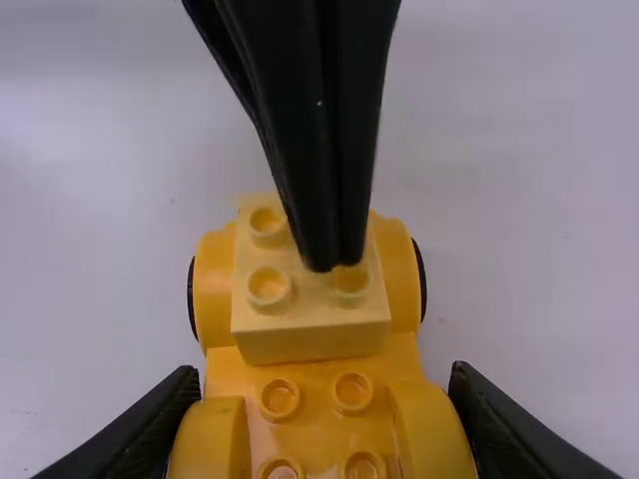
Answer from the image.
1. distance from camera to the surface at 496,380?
10.7 cm
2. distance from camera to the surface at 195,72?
21.2 cm
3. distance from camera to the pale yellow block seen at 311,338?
8.2 cm
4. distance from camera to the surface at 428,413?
7.8 cm
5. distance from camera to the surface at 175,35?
23.9 cm
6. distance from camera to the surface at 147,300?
12.9 cm
